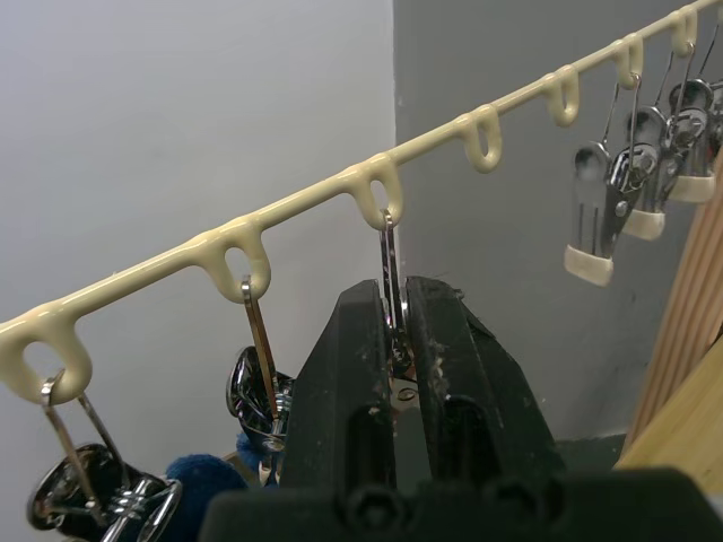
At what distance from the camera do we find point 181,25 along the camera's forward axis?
625mm

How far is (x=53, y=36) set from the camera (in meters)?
0.556

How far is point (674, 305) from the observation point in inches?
15.70

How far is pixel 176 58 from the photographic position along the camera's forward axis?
639 mm

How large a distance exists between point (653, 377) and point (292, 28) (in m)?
0.679

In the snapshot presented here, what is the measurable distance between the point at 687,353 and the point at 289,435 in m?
0.463

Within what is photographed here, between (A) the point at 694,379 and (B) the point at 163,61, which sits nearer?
(A) the point at 694,379

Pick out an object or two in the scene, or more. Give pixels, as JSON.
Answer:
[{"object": "metal clip", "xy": [386, 265]}]

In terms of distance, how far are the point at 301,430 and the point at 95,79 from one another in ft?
2.302

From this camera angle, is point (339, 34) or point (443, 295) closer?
point (443, 295)

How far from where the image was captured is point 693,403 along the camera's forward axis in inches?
13.34

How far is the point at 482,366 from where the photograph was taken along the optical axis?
0.228 ft

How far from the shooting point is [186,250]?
97mm

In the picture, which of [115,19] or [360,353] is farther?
[115,19]

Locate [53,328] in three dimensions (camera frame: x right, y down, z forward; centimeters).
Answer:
(-6.4, 1.2, 9.0)

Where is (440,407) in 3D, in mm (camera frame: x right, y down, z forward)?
(11, 20, 65)

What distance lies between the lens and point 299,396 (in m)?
0.068
